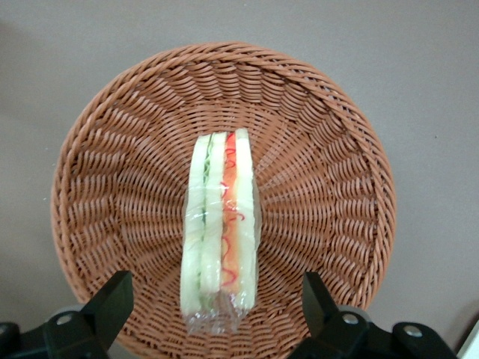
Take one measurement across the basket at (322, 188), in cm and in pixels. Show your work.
True span: about 28.9 cm
Opposite edges: (51, 200), (395, 200)
Apparent span = 395 - 51 = 344 px
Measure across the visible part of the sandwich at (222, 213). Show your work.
True span: about 14.0 cm
Opposite edges: (215, 333), (227, 132)
Apparent span = sqrt((227 - 215)^2 + (333 - 132)^2) = 201 px
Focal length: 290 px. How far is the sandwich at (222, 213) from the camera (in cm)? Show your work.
Distance from the camera = focal length * true span / apparent span = 290 * 14.0 / 201 = 20.2 cm
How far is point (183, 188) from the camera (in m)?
0.283
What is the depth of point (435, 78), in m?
0.277
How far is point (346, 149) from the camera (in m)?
0.247
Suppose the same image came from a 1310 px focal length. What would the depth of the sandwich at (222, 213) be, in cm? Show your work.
Distance from the camera = focal length * true span / apparent span = 1310 * 14.0 / 201 = 91.2 cm
